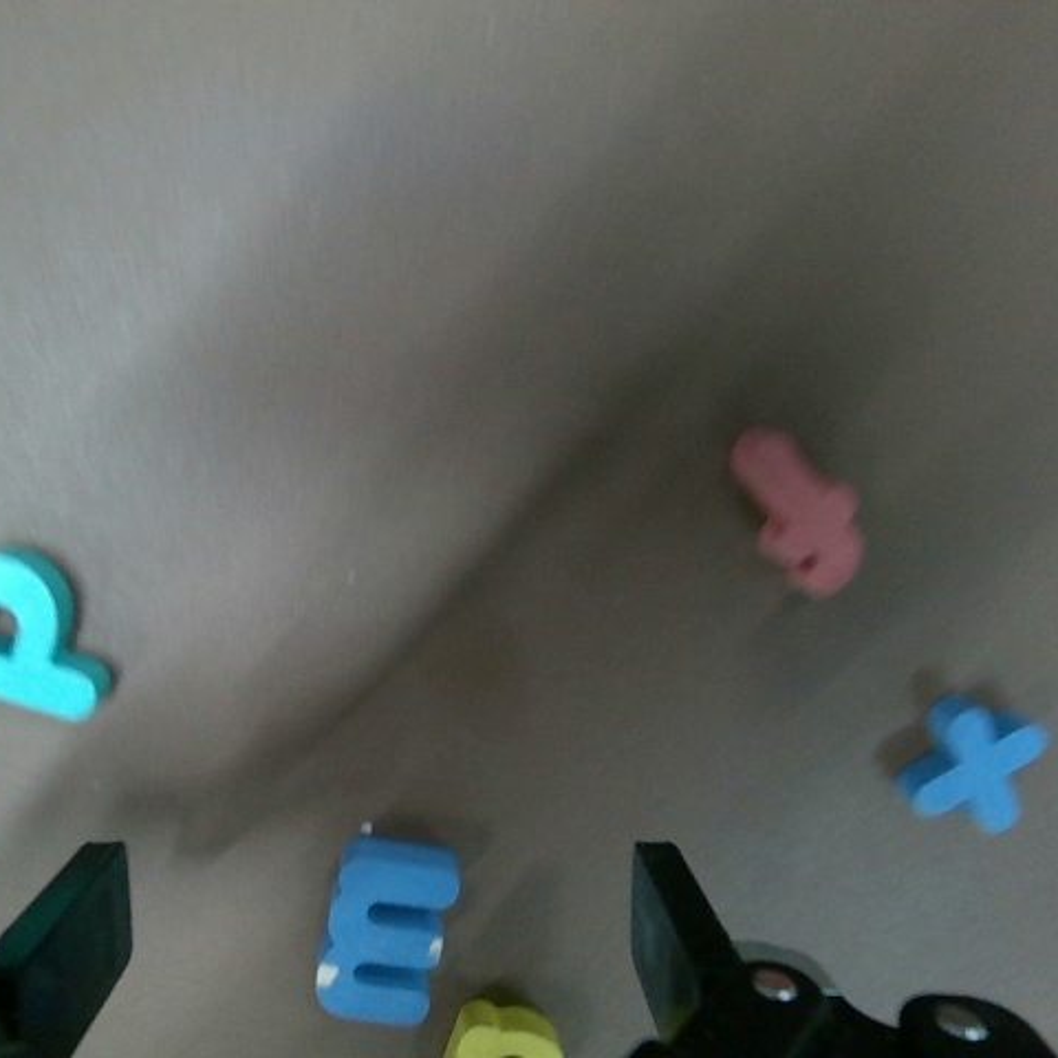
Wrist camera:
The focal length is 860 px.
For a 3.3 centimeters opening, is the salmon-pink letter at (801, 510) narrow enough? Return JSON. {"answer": true}
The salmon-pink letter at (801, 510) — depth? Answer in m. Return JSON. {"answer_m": 0.158}
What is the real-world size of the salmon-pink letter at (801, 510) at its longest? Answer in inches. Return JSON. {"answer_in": 1.3}
